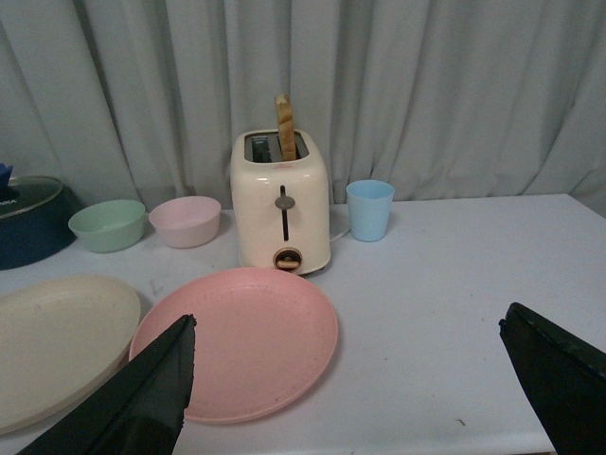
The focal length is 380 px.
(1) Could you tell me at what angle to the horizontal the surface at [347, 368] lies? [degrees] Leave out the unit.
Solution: 0
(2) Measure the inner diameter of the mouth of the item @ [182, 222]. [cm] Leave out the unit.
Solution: 11.1
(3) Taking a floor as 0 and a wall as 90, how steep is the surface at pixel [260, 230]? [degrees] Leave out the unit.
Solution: 90
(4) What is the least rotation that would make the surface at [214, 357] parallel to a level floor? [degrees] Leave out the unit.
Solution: 1
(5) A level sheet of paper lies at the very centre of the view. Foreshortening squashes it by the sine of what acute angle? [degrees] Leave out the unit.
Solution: 29
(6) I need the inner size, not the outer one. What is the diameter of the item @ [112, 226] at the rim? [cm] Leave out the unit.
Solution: 11.4
